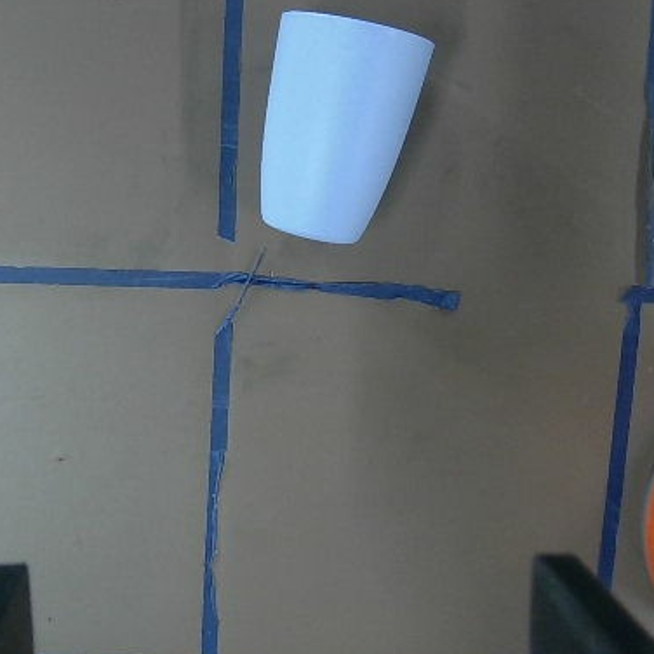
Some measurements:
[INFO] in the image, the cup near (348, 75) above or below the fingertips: above
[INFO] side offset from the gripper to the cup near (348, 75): right 49 millimeters
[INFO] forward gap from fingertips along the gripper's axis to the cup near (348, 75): 240 millimeters
